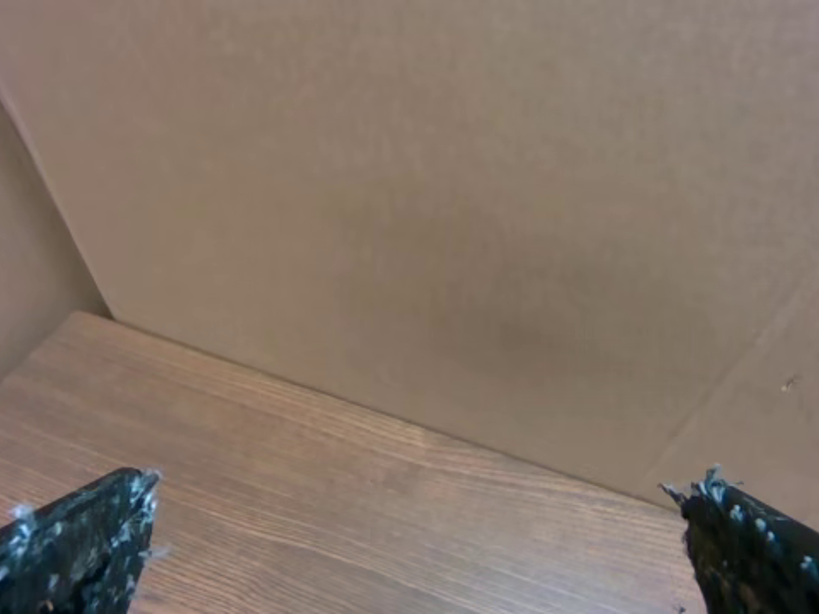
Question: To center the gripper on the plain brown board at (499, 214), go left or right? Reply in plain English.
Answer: From what I can see, right.

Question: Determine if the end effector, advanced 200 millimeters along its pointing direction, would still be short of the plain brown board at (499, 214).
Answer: Yes

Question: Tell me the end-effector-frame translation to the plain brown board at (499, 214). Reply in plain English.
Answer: It's 52 millimeters to the right, 44 millimeters down and 323 millimeters forward in the gripper's frame.

